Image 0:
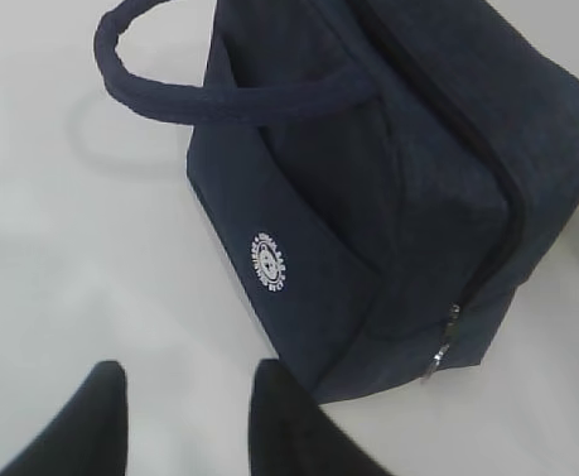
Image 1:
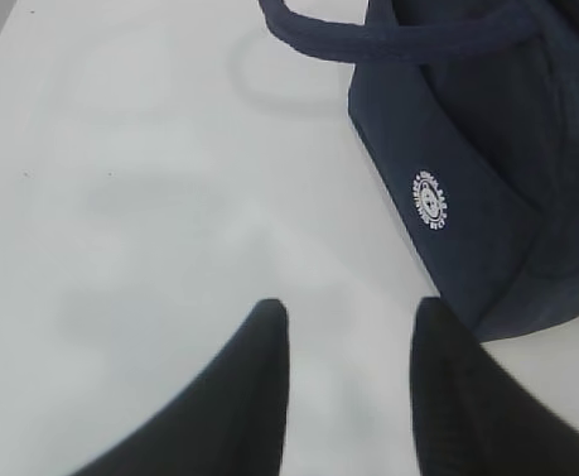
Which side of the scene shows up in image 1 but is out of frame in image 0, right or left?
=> left
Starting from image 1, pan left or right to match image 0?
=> right
